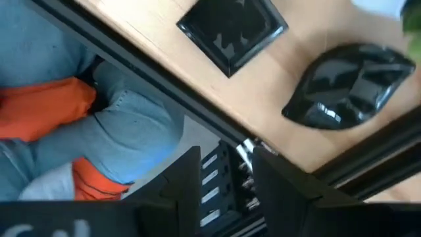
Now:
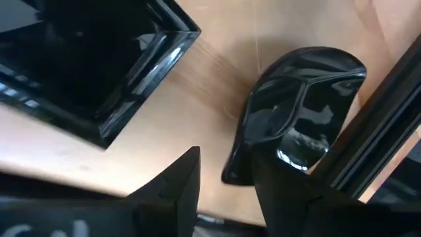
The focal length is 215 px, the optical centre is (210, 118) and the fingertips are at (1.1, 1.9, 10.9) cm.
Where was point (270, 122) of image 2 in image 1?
[325, 87]
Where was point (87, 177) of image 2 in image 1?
[214, 94]
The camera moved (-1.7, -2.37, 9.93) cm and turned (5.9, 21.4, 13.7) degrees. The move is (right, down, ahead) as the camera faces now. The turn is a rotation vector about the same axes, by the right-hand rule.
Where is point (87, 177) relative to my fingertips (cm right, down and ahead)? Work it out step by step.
Same point in image 1: (214, 94)
Lens distortion: small
Without the rotation = (214, 94) rotated by (-5.9, -21.4, -13.7) degrees = (128, 125)
Parallax in y = 125 - 177 = -52 px
Pixels from centre = 125 - 118 = 7 px
Depth = (focal length · move down - pixels from centre · move ahead) / parallax = (215 · (-2.37) - 7 · 9.93) / (-52) = (-509.55 - 69.51) / (-52) = -579.06 / (-52) = 11.1 cm
Right of the camera = (x - centre x) · depth / focal length = (87 - 210) · 11.1 / 215 = -6.4 cm
Down from the camera = (y - centre y) · depth / focal length = (177 - 118) · 11.1 / 215 = 3.0 cm
From the fingertips = (right, down, depth) - fingertips = (-6.4, 3.0, 11.1) - (1.1, 1.9, 10.9) = (-7.5, 1.1, 0.2) cm
Between the fingers? no
